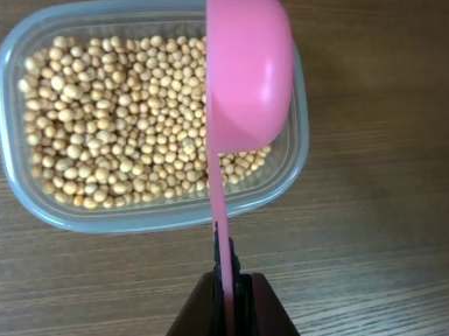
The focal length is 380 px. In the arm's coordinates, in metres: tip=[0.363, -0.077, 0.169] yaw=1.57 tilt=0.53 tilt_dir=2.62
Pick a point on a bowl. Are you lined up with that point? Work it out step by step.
Bowl: at (166, 16)
Spot straight below the gripper: (233, 291)
Error right in the image ≈ -0.007 m
Error up in the image ≈ 0.111 m
Image right, in the arm's axes = (cos(yaw), sin(yaw)) = (cos(1.57), sin(1.57)) = (0.001, 1.000)
Image up, in the arm's axes = (-sin(yaw), cos(yaw)) = (-1.000, 0.001)
Move = error right × image right + error up × image up = -0.007 × (0.001, 1.000) + 0.111 × (-1.000, 0.001) = (-0.111, -0.007) m
Target = tip + move = (0.363, -0.077) + (-0.111, -0.007) = (0.252, -0.084) m
Length of the move = √((-0.111)² + (-0.007)²) = 0.111 m
Lined up (within 0.02 m)? 0.111 ≥ 0.02, so no
